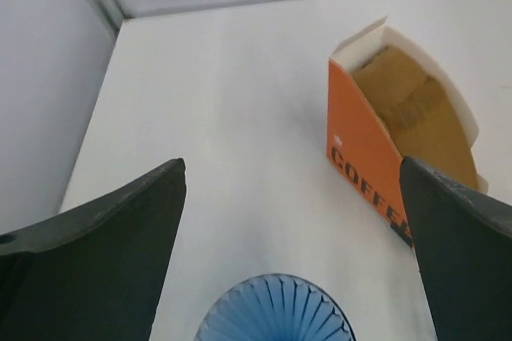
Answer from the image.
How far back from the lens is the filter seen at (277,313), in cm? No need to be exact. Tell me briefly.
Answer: Around 25 centimeters.
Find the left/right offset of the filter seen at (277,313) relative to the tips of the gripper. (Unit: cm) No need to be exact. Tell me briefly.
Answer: 1 centimeter left, more or less.
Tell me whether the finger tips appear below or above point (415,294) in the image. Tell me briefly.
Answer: The finger tips appear above point (415,294) in the image.
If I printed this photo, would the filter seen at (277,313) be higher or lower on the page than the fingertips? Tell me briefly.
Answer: In the photo, the filter seen at (277,313) appears lower than the fingertips.
